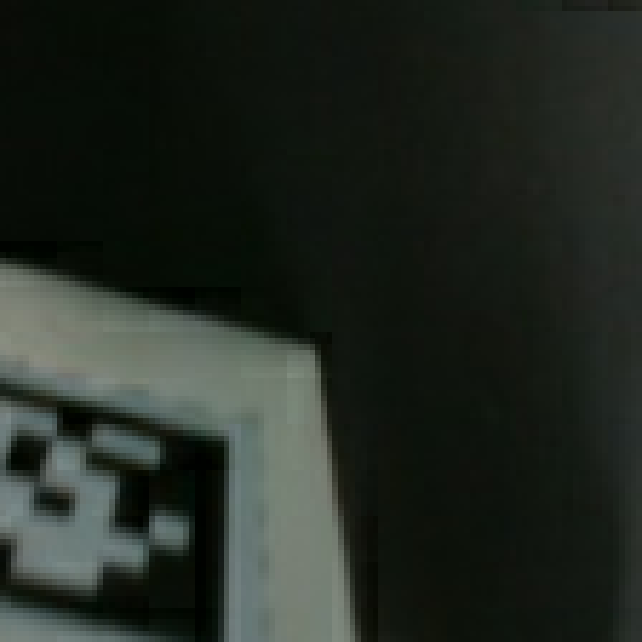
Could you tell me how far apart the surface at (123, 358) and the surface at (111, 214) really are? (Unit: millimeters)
11mm.

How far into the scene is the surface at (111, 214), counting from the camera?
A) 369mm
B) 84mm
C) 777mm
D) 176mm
B)

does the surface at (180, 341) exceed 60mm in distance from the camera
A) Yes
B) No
A)

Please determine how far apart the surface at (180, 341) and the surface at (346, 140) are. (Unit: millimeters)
18mm.

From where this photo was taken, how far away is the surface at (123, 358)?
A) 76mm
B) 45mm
A)

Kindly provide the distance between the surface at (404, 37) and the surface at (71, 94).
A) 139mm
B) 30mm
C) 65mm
B)

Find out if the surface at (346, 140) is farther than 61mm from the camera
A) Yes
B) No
A)

